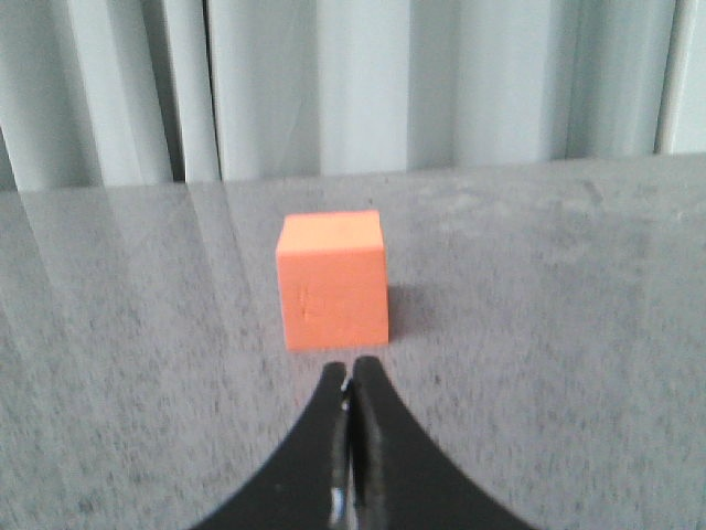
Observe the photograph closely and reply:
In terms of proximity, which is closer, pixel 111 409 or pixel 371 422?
pixel 371 422

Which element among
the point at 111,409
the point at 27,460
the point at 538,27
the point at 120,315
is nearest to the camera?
the point at 27,460

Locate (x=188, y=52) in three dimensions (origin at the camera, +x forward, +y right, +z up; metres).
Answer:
(0.618, -0.182, 0.225)

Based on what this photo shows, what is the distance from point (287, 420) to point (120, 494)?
76mm

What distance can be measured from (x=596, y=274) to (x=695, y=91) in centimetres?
36.7

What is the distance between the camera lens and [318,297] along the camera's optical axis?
0.304 metres

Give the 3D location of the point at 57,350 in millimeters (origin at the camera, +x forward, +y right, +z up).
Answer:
(335, -178, -60)

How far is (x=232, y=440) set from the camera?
0.826 ft

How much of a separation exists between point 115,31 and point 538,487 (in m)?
0.613

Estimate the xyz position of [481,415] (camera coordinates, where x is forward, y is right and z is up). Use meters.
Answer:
(0.256, 0.062, -0.077)

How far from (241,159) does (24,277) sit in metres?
0.290

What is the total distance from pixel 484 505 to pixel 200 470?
198mm

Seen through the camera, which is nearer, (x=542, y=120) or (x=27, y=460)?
(x=27, y=460)

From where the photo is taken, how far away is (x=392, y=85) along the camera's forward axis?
0.617 meters

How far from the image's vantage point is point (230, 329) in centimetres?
34.5

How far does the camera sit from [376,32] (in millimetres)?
594

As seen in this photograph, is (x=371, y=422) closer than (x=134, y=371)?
Yes

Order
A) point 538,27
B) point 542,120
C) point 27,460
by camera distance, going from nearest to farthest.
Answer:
point 27,460 → point 538,27 → point 542,120

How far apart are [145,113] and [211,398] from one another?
1.550ft

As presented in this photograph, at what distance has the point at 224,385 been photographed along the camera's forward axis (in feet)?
0.955

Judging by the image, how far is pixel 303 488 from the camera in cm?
7.0

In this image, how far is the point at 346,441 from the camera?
0.086 metres

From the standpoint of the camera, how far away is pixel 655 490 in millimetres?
211
